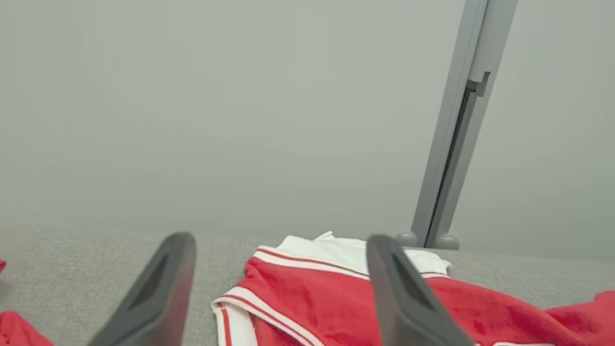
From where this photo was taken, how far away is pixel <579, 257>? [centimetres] It's 76.8 centimetres away.
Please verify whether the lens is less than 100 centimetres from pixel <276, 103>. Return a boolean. true
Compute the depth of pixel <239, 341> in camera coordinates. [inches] Looks like 10.7 inches.
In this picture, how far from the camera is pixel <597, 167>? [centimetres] About 71.3 centimetres.
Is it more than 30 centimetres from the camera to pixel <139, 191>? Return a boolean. true
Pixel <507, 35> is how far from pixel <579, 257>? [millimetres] approx 402 millimetres
